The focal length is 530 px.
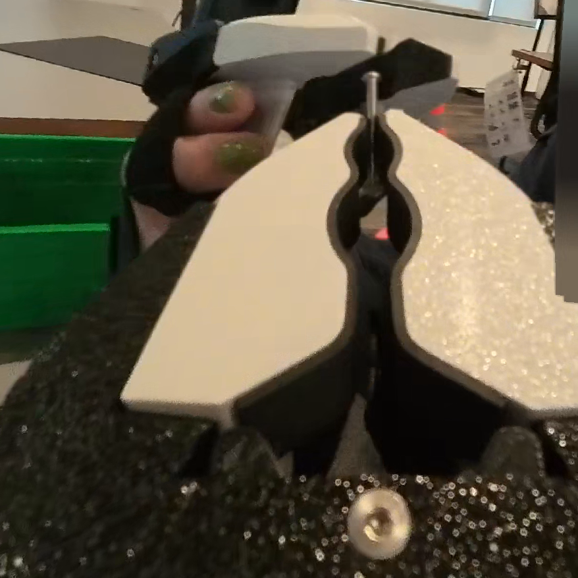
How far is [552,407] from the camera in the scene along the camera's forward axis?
0.07 m

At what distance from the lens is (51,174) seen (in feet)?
2.06

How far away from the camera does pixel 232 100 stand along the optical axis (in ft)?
0.52

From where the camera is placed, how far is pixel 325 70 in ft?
0.44

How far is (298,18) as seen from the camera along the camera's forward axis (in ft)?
0.44

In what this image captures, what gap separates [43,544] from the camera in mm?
63

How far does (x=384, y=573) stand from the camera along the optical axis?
5.3cm

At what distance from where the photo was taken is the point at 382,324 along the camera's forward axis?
14.62 inches

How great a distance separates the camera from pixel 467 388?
69 mm

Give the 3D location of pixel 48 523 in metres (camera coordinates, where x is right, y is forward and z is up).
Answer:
(-0.023, 0.065, -0.021)

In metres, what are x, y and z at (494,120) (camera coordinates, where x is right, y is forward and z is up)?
(1.012, 2.370, 0.821)

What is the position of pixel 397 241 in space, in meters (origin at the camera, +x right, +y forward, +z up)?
(0.022, 0.104, 0.010)
